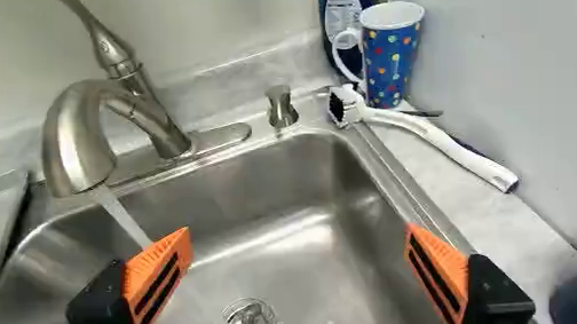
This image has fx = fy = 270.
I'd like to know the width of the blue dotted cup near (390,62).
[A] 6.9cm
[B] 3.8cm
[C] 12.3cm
C
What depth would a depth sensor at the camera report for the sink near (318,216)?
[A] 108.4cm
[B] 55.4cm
B
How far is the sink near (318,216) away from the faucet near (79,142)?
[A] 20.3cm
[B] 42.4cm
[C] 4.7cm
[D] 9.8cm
B
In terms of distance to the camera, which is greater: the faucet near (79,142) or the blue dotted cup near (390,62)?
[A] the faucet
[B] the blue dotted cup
B
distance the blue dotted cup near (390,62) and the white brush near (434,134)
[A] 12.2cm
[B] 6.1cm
A
